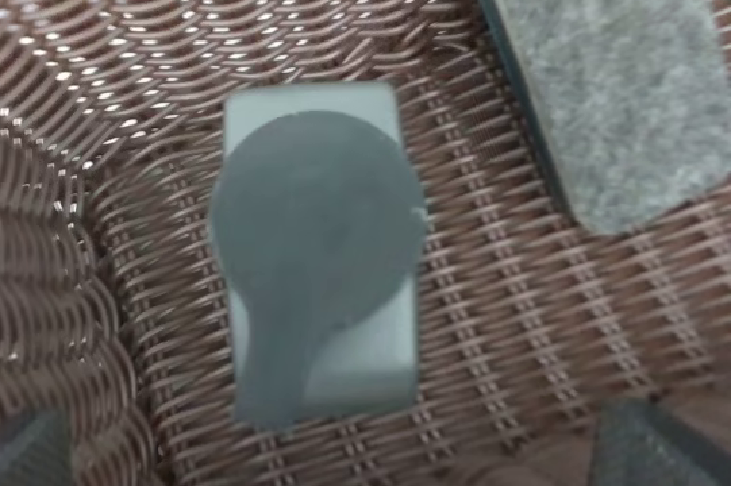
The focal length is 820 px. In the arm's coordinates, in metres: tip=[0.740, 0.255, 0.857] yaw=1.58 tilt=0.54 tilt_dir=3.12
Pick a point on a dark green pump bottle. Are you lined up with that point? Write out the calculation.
Dark green pump bottle: at (319, 258)
Going straight down, the gripper lands at: (321, 416)
Error right in the picture ≈ -0.002 m
Error up in the picture ≈ 0.026 m
Picture right, in the arm's axes = (cos(yaw), sin(yaw)) = (cos(1.58), sin(1.58)) = (-0.009, 1.000)
Picture up, in the arm's axes = (-sin(yaw), cos(yaw)) = (-1.000, -0.009)
Move = error right × picture right + error up × picture up = -0.002 × (-0.009, 1.000) + 0.026 × (-1.000, -0.009) = (-0.026, -0.002) m
Target = tip + move = (0.740, 0.255) + (-0.026, -0.002) = (0.714, 0.253) m
Length of the move = √((-0.026)² + (-0.002)²) = 0.026 m
Lined up (within 0.02 m)? 0.026 ≥ 0.02, so no
